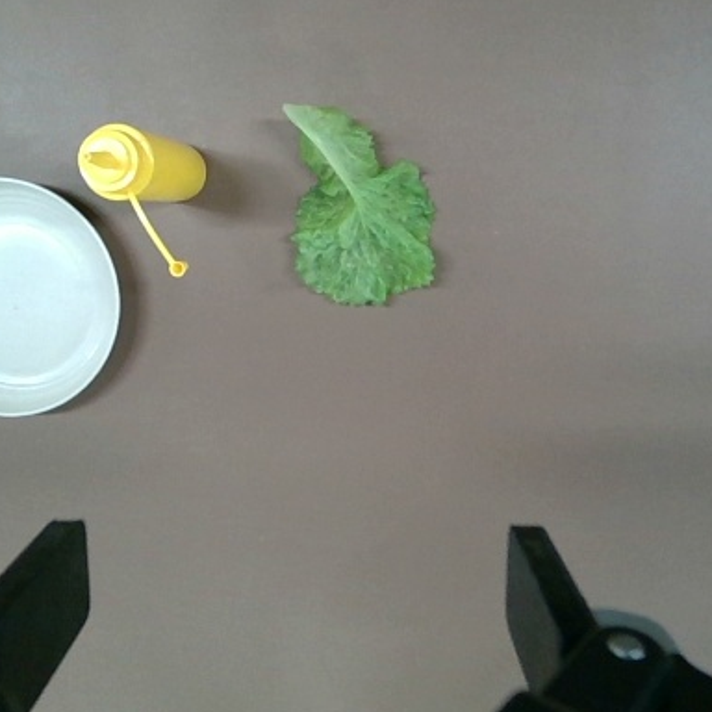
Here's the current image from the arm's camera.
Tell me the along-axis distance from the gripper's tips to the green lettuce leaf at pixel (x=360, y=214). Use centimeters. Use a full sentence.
Along the gripper's pointing direction, the green lettuce leaf at pixel (x=360, y=214) lies ahead of the fingertips by 40.3 centimeters.
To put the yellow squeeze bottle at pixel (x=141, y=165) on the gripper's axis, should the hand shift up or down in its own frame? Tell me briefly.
Move up.
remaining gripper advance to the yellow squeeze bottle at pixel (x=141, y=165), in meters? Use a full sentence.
Counting only the direction the gripper points, the yellow squeeze bottle at pixel (x=141, y=165) is ahead of the jaw tips by 0.296 meters.
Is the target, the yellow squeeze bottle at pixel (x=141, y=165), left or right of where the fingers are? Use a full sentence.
In the photo, the yellow squeeze bottle at pixel (x=141, y=165) is found to the left of the gripper.
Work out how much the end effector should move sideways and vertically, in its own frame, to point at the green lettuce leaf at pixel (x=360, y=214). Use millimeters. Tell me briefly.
You'd move 22 millimeters to the right and 65 millimeters up.
